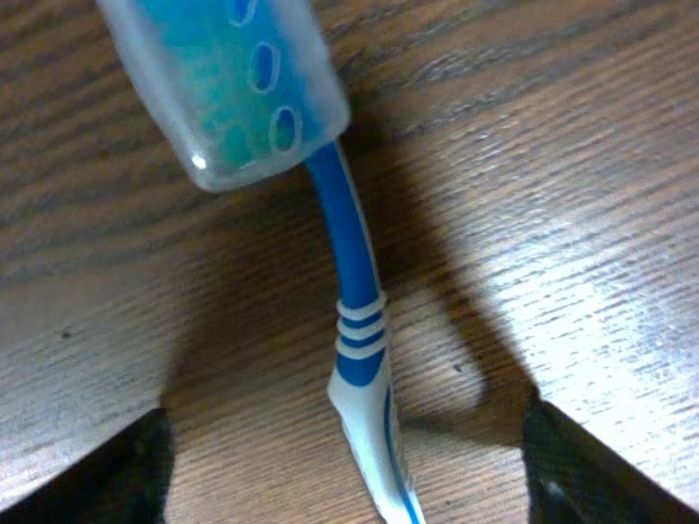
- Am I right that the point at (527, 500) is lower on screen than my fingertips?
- yes
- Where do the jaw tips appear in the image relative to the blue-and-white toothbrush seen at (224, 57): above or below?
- below
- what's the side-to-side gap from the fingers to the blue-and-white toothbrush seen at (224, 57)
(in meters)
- 0.012 m to the left
